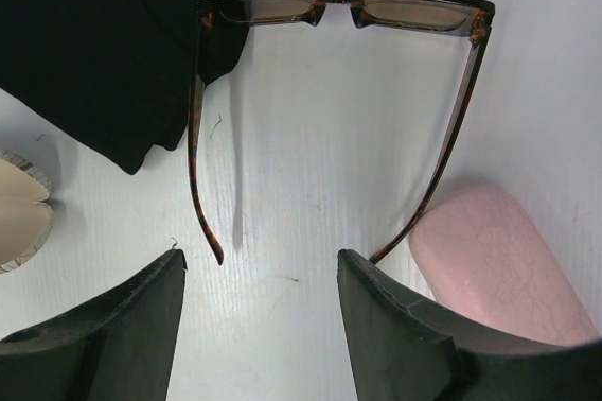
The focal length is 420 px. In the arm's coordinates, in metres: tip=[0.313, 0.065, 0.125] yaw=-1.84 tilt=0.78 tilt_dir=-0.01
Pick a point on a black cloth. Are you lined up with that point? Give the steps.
Black cloth: pixel (86, 36)
Where the gripper would land if lowered vertically: (307, 212)
Error right in the image ≈ -0.138 m
Error up in the image ≈ 0.109 m
Image right, in the arm's axes = (cos(yaw), sin(yaw)) = (cos(-1.84), sin(-1.84)) = (-0.266, -0.964)
Image up, in the arm's axes = (-sin(yaw), cos(yaw)) = (0.964, -0.266)
Move = error right × image right + error up × image up = -0.138 × (-0.266, -0.964) + 0.109 × (0.964, -0.266) = (0.142, 0.104) m
Target = tip + move = (0.313, 0.065) + (0.142, 0.104) = (0.455, 0.169) m
Length of the move = √(0.142² + 0.104²) = 0.176 m
Lined up (within 0.02 m)? 0.176 ≥ 0.02, so no
